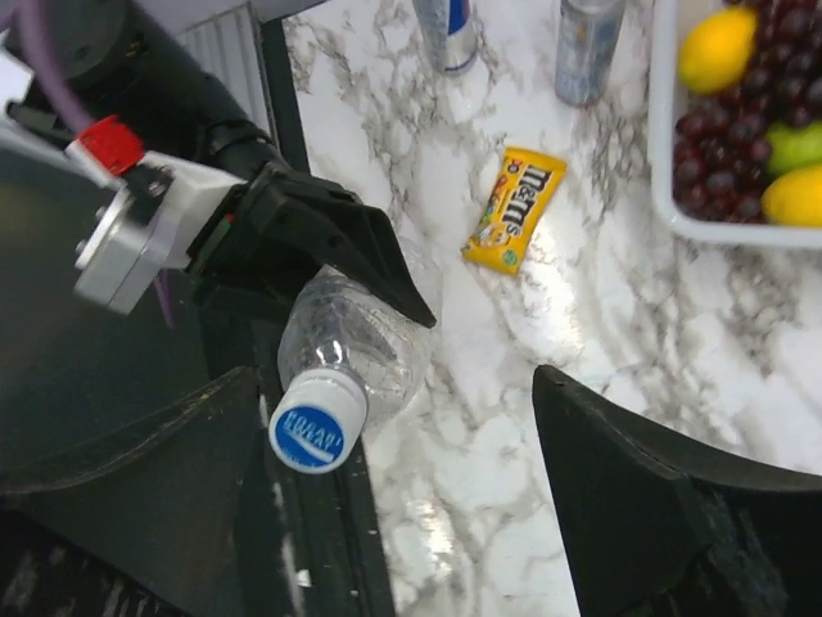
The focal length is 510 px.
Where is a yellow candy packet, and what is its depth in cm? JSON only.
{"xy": [513, 212], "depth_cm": 49.3}
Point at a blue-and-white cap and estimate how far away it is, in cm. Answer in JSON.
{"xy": [316, 428], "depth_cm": 16.8}
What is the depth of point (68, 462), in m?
0.08
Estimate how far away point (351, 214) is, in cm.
28.8
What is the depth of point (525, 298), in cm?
50.1
